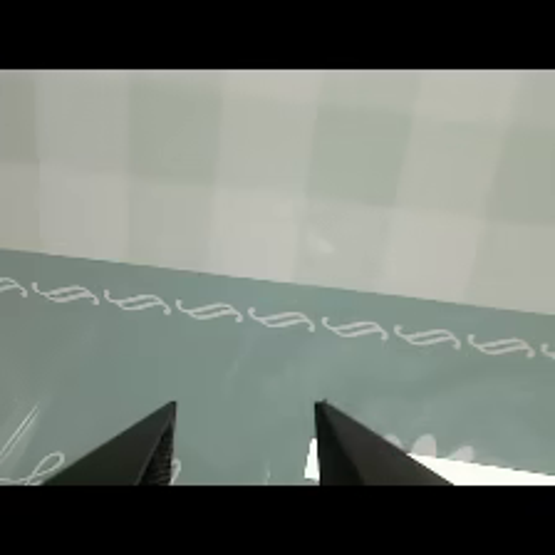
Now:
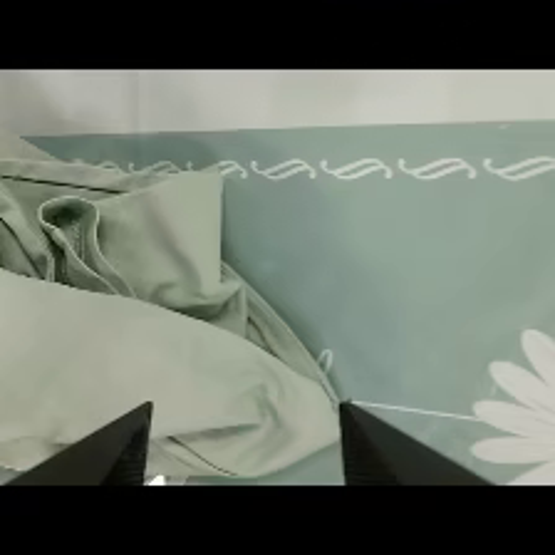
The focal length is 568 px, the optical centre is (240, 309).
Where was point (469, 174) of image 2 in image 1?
[308, 326]
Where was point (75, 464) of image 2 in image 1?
on the gripper
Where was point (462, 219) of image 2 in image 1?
[300, 360]
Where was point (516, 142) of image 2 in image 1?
[346, 305]
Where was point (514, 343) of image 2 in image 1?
hidden
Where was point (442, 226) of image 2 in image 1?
[283, 365]
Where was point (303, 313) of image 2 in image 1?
hidden
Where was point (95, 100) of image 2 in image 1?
out of view
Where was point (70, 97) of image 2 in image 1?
out of view
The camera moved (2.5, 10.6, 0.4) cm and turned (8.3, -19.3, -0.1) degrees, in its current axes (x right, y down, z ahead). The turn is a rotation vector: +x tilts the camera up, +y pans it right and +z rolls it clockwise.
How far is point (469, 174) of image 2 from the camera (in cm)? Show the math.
In image 1: (308, 326)
Lens distortion: small
Without the rotation = (308, 326) rotated by (-8.3, 19.3, 0.1) degrees = (522, 417)
Disparity in y = 417 - 174 = 243 px
Pixels from centre = 417 - 309 = 108 px
Depth = (focal length * move down - pixels from centre * move ahead) / disparity = (568 * 10.6 - 108 * 0.4) / 243 = (6020.8 - 43.2) / 243 = 5977.6 / 243 = 24.6 cm
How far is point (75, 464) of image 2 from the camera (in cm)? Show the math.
In image 1: it moves with the camera, so can't triangulate
Depth by eye: about 14.0 cm
